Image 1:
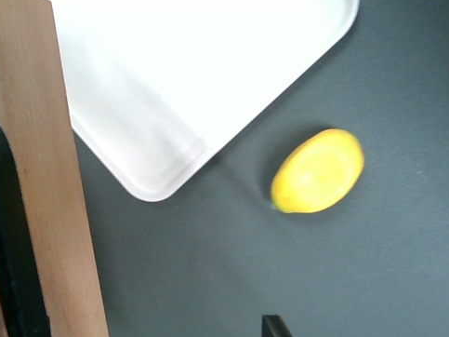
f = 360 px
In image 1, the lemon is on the right.
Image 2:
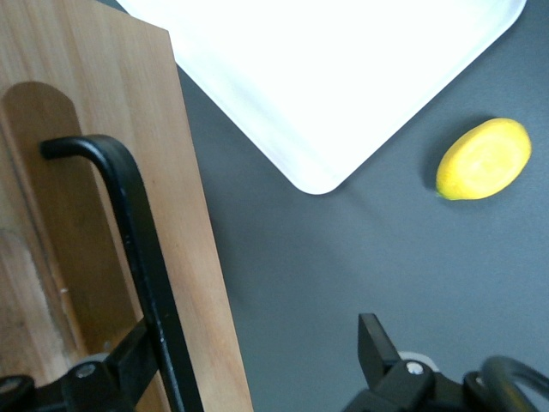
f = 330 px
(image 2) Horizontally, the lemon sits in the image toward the right.
